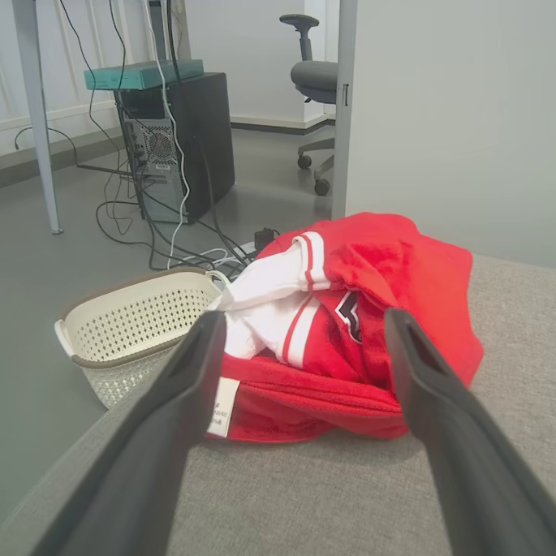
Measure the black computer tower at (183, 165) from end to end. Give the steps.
Real size ≈ 39.4 cm
Edges: (170, 82), (193, 221)
Apparent size = √((193 - 170)² + (221 - 82)²) = 141 px
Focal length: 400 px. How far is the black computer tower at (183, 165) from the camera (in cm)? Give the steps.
Depth = focal length × real size / apparent size = 400 × 39.4 / 141 = 111.8 cm
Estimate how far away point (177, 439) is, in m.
0.07
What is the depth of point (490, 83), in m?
0.57
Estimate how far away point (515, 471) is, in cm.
6.1
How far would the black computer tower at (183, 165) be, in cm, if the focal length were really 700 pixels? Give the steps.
Depth = focal length × real size / apparent size = 700 × 39.4 / 141 = 195.6 cm
